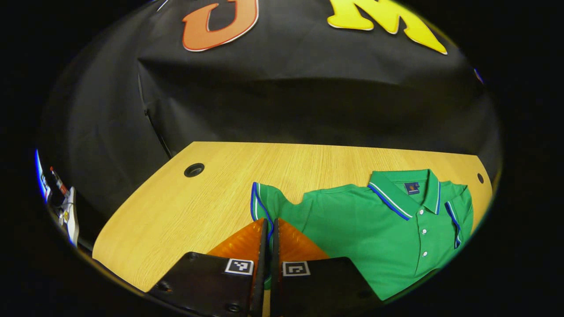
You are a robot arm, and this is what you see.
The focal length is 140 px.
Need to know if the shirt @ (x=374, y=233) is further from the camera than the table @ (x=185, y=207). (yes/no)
no
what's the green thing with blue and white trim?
a collared polo shirt
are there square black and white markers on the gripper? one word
Yes
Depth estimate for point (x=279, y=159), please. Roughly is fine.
Approximately 28 cm.
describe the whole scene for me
A green polo shirt with blue and white trim lies on a light wood table, with an orange-fingered gripper at the bottom of the view. Behind the table is a black cloth backdrop with large orange and yellow letters on it. The fisheye view is dark around the edges.
